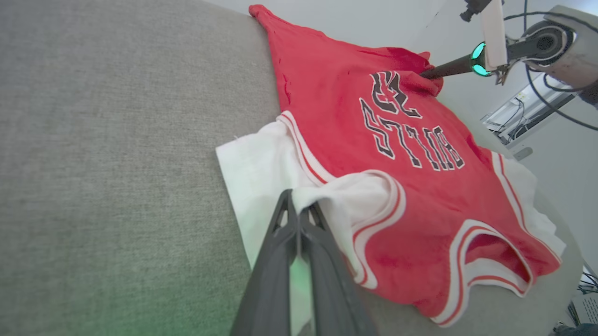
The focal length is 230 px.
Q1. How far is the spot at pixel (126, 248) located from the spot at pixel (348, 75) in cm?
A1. 25

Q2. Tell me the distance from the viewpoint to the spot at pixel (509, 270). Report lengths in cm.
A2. 22

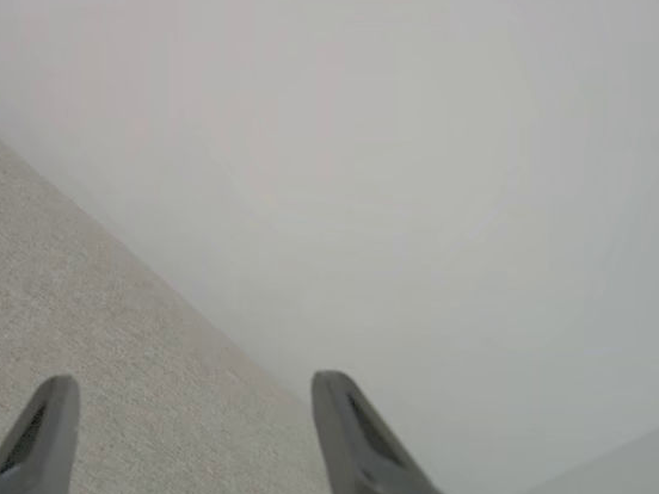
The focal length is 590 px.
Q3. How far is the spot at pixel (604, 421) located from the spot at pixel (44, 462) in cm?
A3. 85

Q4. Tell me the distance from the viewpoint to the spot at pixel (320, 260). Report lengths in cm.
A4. 63

